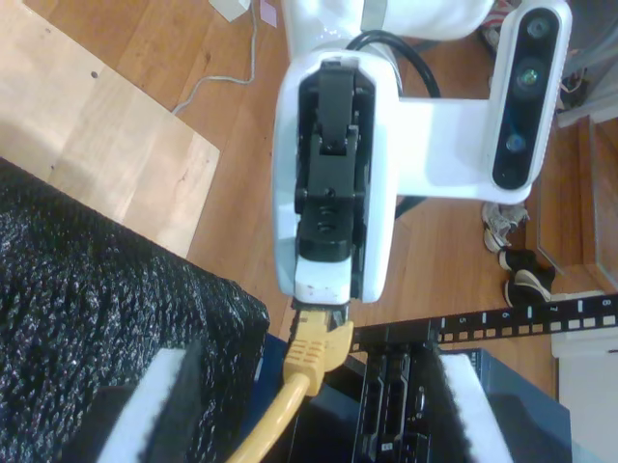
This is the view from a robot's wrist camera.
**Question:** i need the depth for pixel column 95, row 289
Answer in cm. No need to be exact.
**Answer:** It's about 51 centimeters away.

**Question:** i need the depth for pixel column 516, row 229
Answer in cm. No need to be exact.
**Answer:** It's about 306 centimeters away.

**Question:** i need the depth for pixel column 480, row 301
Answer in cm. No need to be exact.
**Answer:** It's about 280 centimeters away.

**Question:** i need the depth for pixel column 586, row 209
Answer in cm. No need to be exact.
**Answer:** It's about 316 centimeters away.

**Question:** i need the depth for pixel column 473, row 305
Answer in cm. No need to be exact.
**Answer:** It's about 275 centimeters away.

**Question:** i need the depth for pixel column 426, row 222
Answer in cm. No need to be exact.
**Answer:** It's about 257 centimeters away.

